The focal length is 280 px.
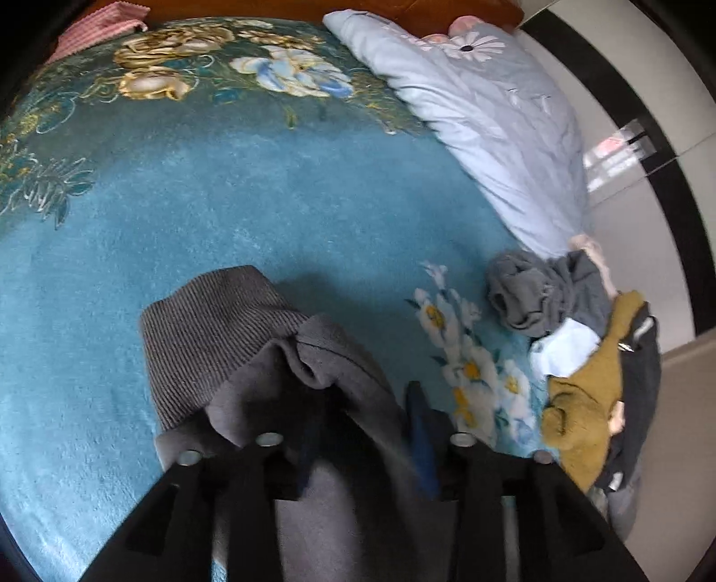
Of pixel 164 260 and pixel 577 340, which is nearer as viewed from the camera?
pixel 164 260

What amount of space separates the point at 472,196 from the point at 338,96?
252mm

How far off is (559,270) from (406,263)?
0.720 ft

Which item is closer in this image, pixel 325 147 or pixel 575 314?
pixel 325 147

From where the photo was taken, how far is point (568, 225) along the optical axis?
0.443 m

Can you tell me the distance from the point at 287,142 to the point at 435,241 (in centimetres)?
18.5

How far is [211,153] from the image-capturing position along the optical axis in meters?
0.177

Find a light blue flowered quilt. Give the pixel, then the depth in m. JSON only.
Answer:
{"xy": [492, 112], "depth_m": 0.428}

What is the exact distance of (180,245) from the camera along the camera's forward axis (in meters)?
0.147

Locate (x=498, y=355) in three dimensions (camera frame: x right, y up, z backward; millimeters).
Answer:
(151, -45, -277)

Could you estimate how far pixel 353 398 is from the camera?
111mm

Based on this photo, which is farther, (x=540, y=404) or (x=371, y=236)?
(x=540, y=404)

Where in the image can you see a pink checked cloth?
[98, 27]

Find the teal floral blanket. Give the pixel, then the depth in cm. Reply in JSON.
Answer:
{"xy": [223, 188], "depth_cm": 17.5}

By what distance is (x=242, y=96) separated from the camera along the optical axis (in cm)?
21.6

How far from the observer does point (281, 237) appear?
18.9 centimetres

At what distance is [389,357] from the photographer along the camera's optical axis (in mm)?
205

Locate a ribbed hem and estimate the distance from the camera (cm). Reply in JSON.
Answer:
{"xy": [215, 331], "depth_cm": 11.7}

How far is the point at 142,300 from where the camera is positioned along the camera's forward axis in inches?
4.91

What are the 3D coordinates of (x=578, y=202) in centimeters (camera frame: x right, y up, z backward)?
(62.1, 32.3, -56.0)

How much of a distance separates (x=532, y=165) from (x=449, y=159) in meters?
0.228
